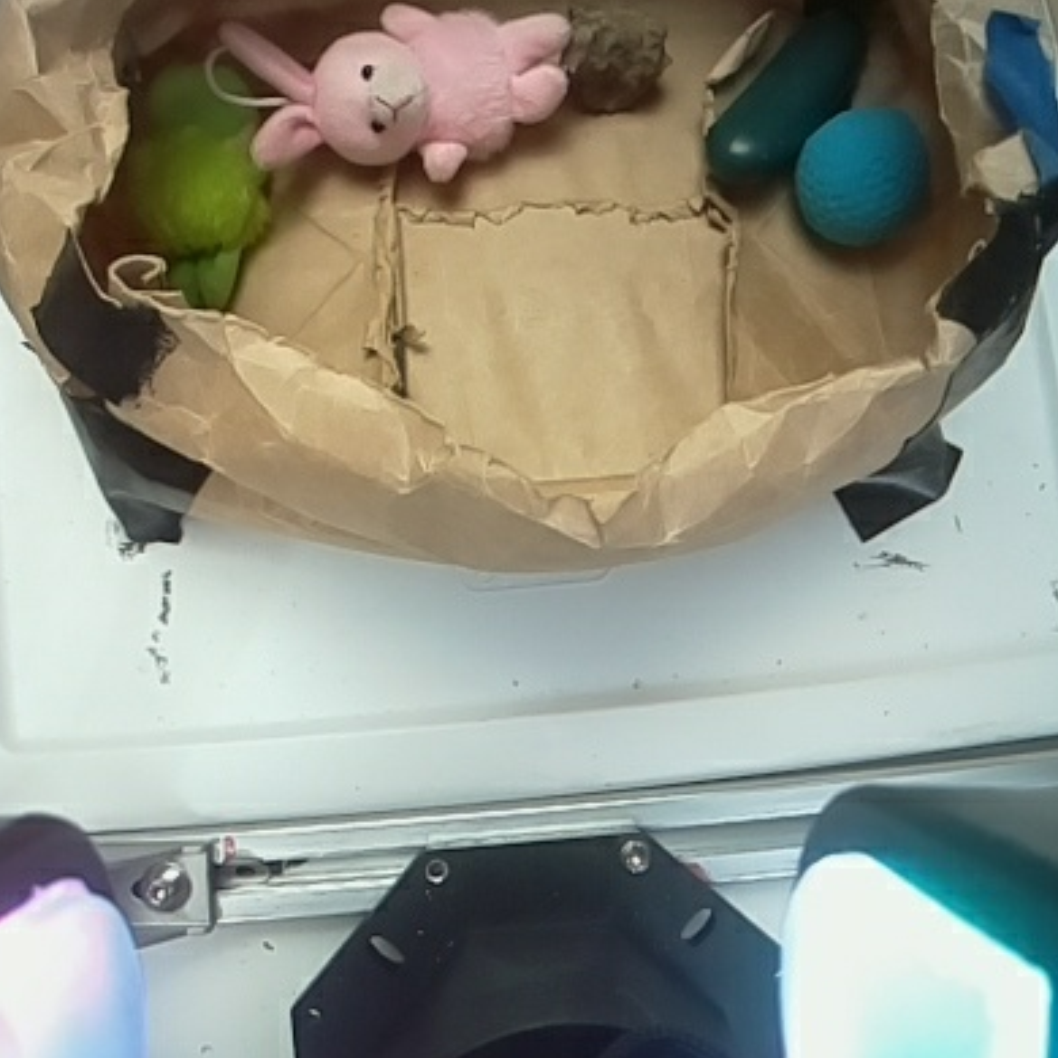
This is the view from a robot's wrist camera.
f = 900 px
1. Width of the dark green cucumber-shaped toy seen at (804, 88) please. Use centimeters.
approx. 2.5 centimeters
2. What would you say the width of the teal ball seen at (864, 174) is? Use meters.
approx. 0.039 meters
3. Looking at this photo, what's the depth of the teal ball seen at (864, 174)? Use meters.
approx. 0.259 meters
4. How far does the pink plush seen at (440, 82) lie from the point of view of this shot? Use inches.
approx. 10.5 inches
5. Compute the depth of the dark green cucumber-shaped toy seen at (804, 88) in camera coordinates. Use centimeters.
approx. 27.2 centimeters
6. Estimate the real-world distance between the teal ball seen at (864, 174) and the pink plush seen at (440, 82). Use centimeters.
approx. 13.0 centimeters
